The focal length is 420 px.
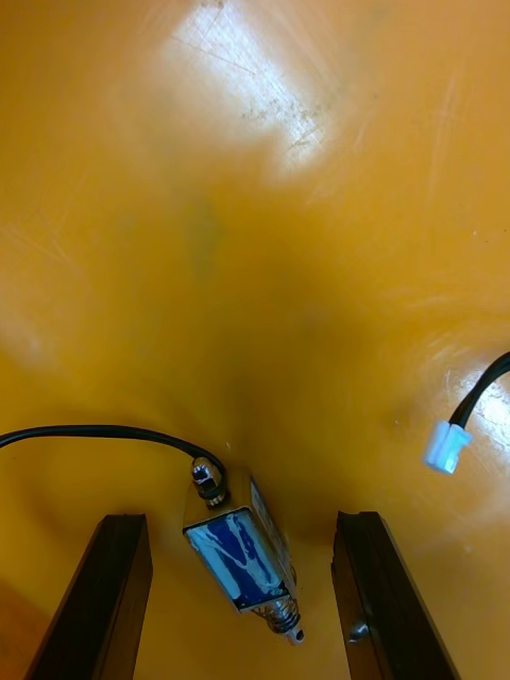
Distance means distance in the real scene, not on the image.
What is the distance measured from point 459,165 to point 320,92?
0.030 meters

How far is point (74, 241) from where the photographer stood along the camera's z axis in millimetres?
83

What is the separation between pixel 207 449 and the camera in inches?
3.83

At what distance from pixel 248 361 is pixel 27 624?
0.308 feet

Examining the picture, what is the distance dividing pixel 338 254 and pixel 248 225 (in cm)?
1.9

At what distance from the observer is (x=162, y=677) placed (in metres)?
0.119

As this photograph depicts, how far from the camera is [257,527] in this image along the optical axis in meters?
0.089

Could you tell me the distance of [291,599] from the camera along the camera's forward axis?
98 millimetres

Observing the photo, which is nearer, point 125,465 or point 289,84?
point 289,84

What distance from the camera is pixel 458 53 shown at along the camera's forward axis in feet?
0.244

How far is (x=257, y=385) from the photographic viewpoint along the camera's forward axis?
0.304ft

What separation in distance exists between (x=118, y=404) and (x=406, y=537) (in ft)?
0.261

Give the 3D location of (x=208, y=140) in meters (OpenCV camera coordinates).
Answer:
(-0.007, -0.036, 0.078)

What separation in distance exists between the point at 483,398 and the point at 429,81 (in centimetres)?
6.7

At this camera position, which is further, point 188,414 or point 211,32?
point 188,414

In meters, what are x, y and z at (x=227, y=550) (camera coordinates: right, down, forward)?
(-0.004, 0.048, 0.090)

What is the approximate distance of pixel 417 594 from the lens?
0.253 feet

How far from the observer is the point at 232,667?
0.118 meters

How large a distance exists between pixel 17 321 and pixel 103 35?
5.7 centimetres

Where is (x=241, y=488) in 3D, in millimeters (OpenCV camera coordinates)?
(-1, 35, 92)
